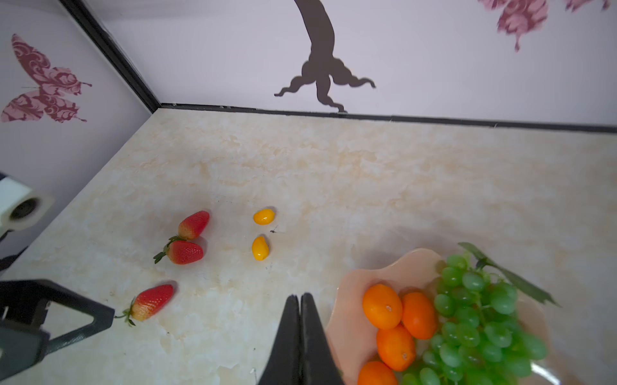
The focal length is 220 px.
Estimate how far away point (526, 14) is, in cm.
33.8
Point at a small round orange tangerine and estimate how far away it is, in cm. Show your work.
Position in the image: (376, 373)
Endpoints: (359, 373), (393, 373)
Size in pixels = 393 - 359 = 34 px
Real size ≈ 3.6 cm
Distance from the camera = focal length × real size / size in pixels = 220 × 3.6 / 34 = 23.3 cm
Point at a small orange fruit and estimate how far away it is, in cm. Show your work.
Position in the image: (382, 306)
Endpoints: (367, 317), (398, 296)
Size in pixels = √((398 - 367)² + (317 - 296)²) = 37 px
Real size ≈ 4.3 cm
Distance from the camera = focal length × real size / size in pixels = 220 × 4.3 / 37 = 25.6 cm
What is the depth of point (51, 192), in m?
0.542
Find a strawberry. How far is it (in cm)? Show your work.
Position in the image: (148, 302)
Endpoints: (138, 295), (153, 314)
Size in pixels = √((153 - 138)² + (314 - 295)²) = 24 px
Real size ≈ 3.7 cm
Distance from the camera = focal length × real size / size in pixels = 220 × 3.7 / 24 = 33.9 cm
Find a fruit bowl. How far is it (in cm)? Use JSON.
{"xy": [410, 274], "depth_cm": 26.7}
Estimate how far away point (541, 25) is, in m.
0.341
